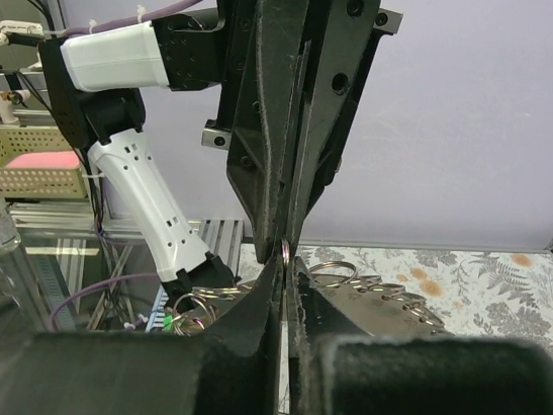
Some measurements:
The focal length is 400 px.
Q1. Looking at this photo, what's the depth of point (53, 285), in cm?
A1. 71.2cm

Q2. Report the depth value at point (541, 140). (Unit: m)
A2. 0.743m

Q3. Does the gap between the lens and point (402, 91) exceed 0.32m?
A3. yes

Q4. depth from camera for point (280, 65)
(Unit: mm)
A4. 168mm

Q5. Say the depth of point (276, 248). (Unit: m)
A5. 0.156m

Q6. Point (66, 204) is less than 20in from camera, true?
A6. no

